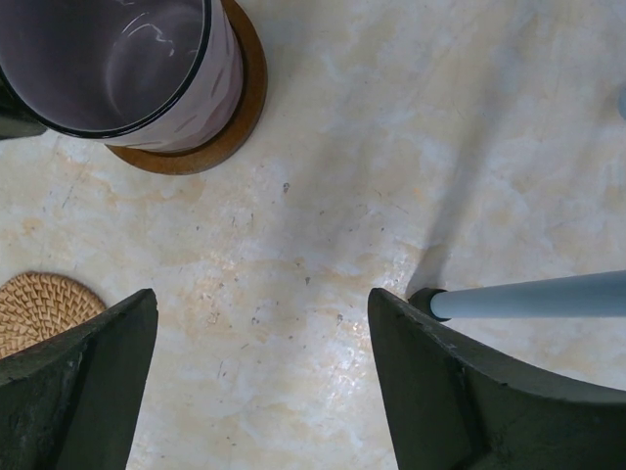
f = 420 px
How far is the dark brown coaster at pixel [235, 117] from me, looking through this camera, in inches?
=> 9.2 inches.
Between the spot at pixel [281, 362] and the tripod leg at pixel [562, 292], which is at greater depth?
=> The spot at pixel [281, 362] sits farther back.
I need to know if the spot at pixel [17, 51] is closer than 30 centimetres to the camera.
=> yes
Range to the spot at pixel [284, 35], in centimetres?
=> About 23.9 centimetres.
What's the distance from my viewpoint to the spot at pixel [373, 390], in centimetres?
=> 26.0 centimetres from the camera.
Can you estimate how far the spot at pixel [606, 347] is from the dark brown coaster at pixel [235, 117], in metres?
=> Just about 0.245 metres.
